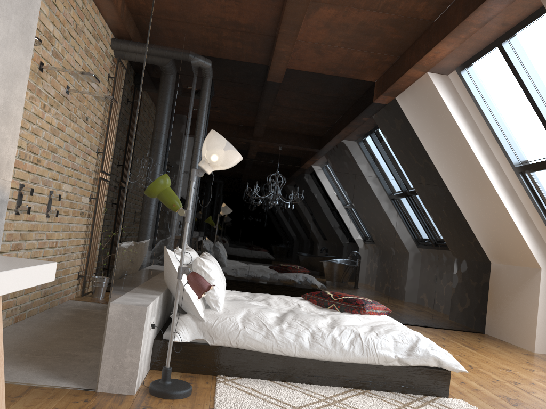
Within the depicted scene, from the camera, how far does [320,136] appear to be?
6643 millimetres

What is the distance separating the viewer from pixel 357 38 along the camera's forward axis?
17.8 ft

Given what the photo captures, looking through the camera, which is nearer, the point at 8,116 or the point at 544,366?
the point at 8,116

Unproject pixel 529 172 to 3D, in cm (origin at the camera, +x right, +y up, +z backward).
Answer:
(288, 36, -532)

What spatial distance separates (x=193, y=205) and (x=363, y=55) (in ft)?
9.44

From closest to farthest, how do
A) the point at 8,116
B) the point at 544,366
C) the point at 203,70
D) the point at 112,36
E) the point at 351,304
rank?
1. the point at 8,116
2. the point at 351,304
3. the point at 544,366
4. the point at 112,36
5. the point at 203,70

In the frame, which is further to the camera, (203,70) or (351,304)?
(203,70)

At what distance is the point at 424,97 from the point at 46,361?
513 centimetres

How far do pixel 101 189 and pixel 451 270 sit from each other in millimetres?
4846

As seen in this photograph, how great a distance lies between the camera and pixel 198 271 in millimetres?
3362

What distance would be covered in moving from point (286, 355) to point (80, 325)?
203 centimetres

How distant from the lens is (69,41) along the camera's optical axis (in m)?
4.34

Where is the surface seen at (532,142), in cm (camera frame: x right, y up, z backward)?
(278, 67, -508)

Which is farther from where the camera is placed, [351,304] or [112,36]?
[112,36]

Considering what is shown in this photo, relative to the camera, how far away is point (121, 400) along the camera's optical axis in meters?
2.56

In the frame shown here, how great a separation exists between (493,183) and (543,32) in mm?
1975

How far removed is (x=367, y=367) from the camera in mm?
3285

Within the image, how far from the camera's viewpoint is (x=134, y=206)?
9.76ft

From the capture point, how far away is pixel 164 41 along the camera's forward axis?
3272 millimetres

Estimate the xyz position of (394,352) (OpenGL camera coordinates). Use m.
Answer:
(0.86, -1.04, -3.32)

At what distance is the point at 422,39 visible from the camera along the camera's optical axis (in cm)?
510

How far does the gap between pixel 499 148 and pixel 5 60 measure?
5108mm

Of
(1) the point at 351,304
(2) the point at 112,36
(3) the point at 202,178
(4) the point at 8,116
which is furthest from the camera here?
(3) the point at 202,178
